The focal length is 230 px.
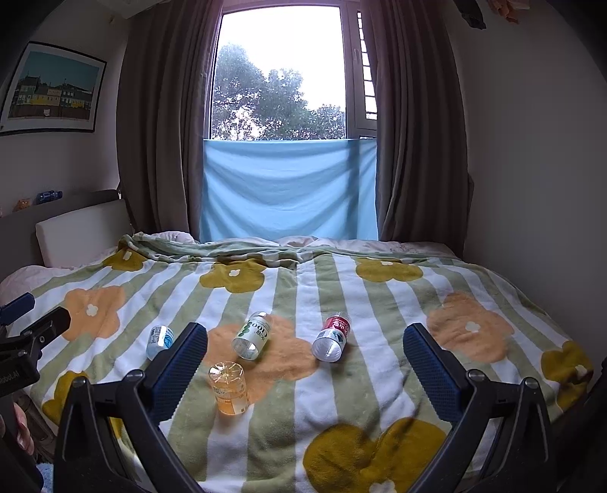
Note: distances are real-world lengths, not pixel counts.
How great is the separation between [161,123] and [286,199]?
2.876ft

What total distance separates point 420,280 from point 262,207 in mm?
973

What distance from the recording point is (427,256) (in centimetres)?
98.3

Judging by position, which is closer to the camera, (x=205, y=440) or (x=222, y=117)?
(x=205, y=440)

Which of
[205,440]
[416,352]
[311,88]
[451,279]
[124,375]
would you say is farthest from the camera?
[311,88]

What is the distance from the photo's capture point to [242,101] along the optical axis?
1.152 m

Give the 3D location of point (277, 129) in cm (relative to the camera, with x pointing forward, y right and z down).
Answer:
(123.3, -15.6, -77.1)

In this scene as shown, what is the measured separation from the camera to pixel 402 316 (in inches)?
22.73

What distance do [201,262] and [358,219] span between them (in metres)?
0.933

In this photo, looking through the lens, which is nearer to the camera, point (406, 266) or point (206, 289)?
point (206, 289)

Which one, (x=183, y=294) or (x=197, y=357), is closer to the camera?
(x=197, y=357)

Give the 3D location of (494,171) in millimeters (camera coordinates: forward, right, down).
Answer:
(813, 958, -443)

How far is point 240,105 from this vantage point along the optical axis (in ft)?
3.808

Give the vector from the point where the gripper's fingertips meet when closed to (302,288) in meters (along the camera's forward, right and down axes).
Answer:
(0.606, -0.004, 0.055)

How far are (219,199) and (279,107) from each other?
0.672m

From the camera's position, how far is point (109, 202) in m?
0.939

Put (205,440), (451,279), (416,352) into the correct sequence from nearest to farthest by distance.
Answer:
(416,352)
(205,440)
(451,279)

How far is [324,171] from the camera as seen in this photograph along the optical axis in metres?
1.282

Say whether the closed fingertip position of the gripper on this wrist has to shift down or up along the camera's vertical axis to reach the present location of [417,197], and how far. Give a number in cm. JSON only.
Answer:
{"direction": "up", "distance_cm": 37.5}

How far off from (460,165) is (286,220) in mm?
1096

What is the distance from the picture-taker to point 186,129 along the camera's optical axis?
1.007 m

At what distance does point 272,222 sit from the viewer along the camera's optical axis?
136.5 centimetres

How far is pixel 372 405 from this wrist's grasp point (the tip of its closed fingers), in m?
0.307

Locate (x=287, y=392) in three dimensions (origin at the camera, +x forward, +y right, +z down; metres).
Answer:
(0.369, -0.028, 0.239)

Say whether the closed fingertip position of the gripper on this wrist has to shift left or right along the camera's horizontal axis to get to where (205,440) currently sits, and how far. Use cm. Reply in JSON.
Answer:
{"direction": "left", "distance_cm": 15.5}

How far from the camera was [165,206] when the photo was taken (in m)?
1.100

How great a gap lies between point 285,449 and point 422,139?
4.503 ft
